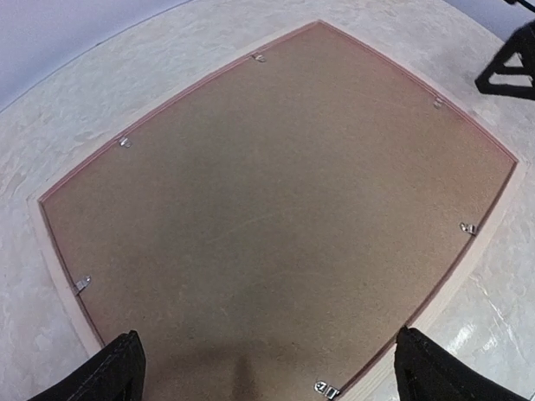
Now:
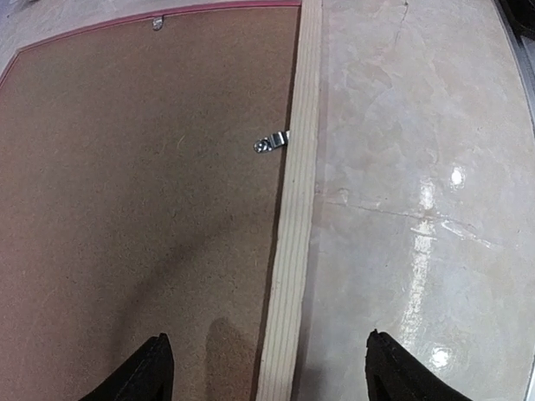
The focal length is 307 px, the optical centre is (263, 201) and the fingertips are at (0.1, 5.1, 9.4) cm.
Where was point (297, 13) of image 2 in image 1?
[511, 166]
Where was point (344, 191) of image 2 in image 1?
[479, 276]
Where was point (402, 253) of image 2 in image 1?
[483, 328]
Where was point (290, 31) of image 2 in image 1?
[503, 175]
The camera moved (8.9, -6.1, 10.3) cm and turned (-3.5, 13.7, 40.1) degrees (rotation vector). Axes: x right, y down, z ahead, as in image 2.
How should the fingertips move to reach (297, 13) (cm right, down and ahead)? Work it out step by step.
In image 1: (511, 166)
Lens distortion: too large to triangulate
Depth by eye ≈ 18.8 cm
Right of the camera ≈ 2.4 cm
Down from the camera ≈ -13.3 cm
Offset = (right, down, depth) - fingertips = (2.4, -13.3, 18.8) - (0.1, 5.1, 9.4) = (2.3, -18.4, 9.4) cm
Would closing now pinch that exact spot? no
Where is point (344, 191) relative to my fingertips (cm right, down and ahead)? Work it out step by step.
In image 1: (479, 276)
Lens distortion: too large to triangulate
Depth by eye ≈ 15.3 cm
Right of the camera = (x - centre x) · depth / focal length = (344 - 263) · 15.3 / 307 = 4.0 cm
Down from the camera = (y - centre y) · depth / focal length = (191 - 201) · 15.3 / 307 = -0.5 cm
Offset = (right, down, depth) - fingertips = (4.0, -0.5, 15.3) - (0.1, 5.1, 9.4) = (3.9, -5.6, 5.9) cm
Would closing now pinch that exact spot? no
